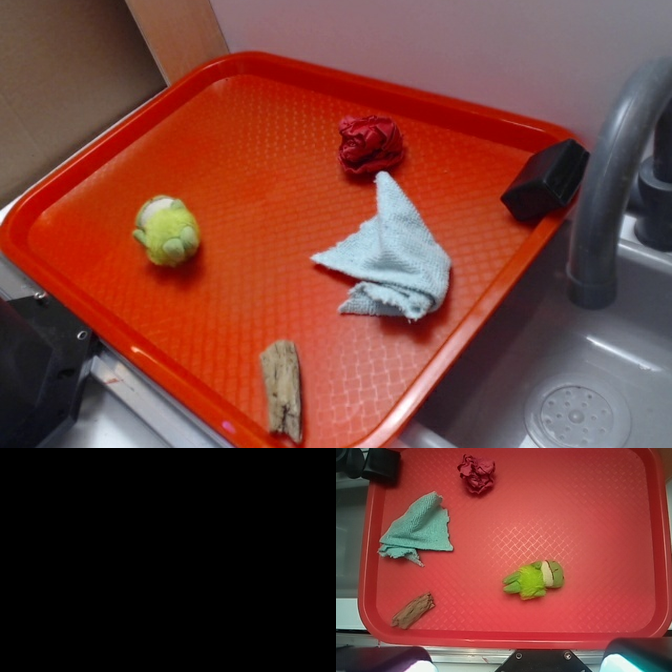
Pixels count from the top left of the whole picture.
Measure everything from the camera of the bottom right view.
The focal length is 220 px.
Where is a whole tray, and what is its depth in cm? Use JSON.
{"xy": [514, 634], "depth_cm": 28.8}
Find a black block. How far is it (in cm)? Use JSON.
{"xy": [381, 464], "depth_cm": 28.9}
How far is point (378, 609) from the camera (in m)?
0.298
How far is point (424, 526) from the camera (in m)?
0.297
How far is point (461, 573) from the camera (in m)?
0.302
